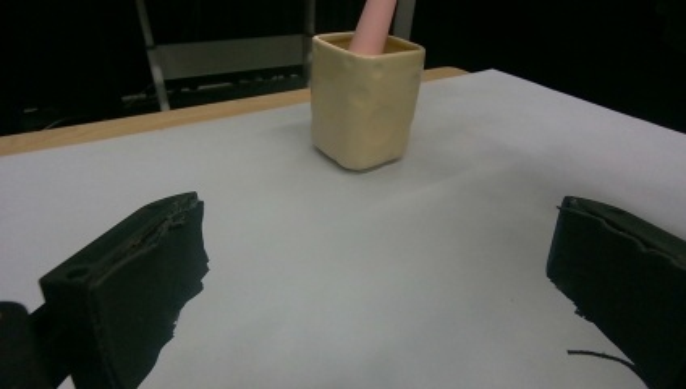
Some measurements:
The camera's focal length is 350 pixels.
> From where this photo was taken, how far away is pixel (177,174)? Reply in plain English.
About 32.1 centimetres from the camera.
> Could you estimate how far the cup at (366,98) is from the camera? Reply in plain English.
It's roughly 29.5 centimetres from the lens.
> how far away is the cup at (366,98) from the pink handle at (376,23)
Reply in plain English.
Straight line: 6.8 centimetres.
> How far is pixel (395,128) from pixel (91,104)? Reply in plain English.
They're about 164.3 centimetres apart.
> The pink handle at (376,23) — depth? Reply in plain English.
Somewhere near 30.2 centimetres.
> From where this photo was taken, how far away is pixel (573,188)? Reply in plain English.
The depth is 34.8 centimetres.
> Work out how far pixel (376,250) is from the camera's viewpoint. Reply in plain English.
It's 26.0 centimetres away.
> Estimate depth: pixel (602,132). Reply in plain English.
Around 46.5 centimetres.
